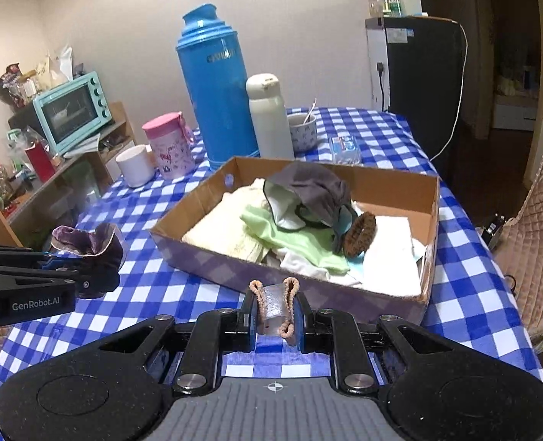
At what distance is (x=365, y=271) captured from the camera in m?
0.30

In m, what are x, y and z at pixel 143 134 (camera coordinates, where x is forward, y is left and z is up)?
(1.384, 0.689, 0.464)

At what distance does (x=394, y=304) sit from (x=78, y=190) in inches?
54.30

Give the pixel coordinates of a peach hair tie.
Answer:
[274, 303]

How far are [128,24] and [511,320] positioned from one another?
1.61m

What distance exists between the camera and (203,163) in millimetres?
667

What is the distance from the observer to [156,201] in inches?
22.32

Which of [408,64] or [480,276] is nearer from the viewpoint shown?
[480,276]

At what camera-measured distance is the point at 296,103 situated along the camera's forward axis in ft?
4.01

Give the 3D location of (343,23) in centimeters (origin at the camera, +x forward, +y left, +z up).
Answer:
(96.6, -29.9, 83.0)

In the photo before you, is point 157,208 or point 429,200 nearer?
point 429,200

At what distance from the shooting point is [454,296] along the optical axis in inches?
10.45

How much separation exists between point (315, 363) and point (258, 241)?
158mm

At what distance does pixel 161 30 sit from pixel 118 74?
327 millimetres

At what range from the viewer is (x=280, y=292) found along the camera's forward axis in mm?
138

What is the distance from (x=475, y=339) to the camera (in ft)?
0.72

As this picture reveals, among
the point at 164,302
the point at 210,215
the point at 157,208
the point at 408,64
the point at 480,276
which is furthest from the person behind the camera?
the point at 408,64

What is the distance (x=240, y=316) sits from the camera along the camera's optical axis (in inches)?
3.88
